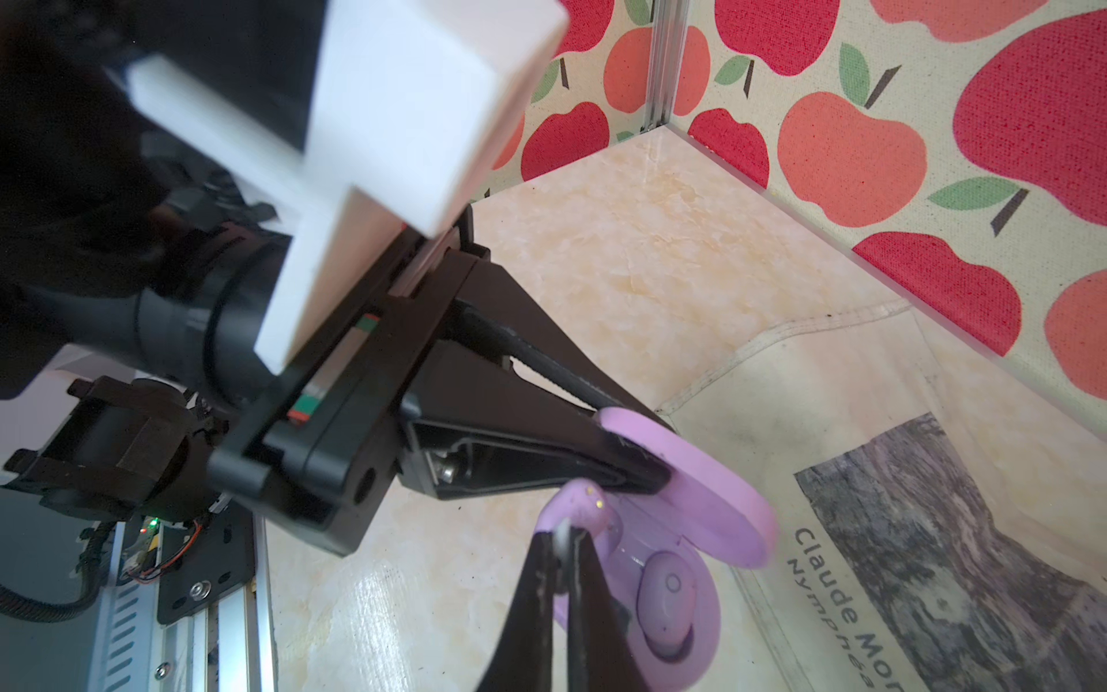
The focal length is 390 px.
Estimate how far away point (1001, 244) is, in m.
0.41
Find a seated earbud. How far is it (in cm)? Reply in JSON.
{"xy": [666, 591], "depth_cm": 10.6}
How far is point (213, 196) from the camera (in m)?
0.08
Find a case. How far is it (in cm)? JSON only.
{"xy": [706, 634], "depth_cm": 10.5}
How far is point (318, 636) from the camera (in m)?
0.31
